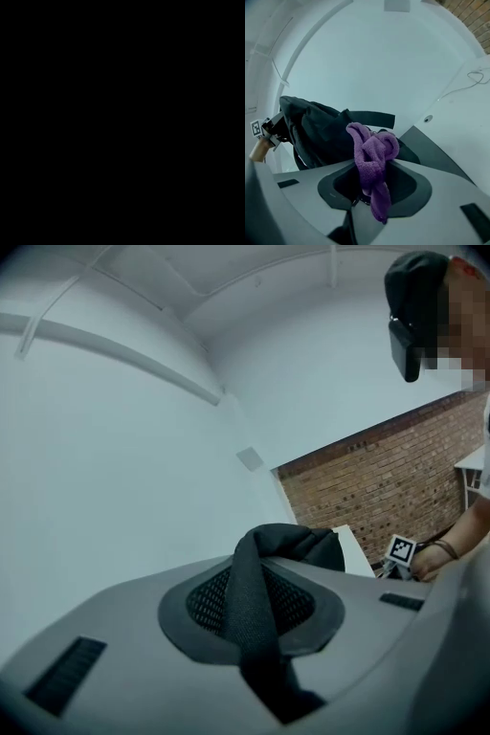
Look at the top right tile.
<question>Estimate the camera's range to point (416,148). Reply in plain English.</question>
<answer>Point (416,148) appears at a camera distance of 35.5 cm.</answer>
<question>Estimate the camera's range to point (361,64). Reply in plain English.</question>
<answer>Point (361,64) appears at a camera distance of 51.4 cm.</answer>
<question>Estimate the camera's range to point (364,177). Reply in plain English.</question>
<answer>Point (364,177) appears at a camera distance of 8.9 cm.</answer>
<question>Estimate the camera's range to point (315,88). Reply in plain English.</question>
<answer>Point (315,88) appears at a camera distance of 63.1 cm.</answer>
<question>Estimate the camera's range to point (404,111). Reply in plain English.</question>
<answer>Point (404,111) appears at a camera distance of 53.7 cm.</answer>
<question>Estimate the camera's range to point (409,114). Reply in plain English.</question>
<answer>Point (409,114) appears at a camera distance of 53.2 cm.</answer>
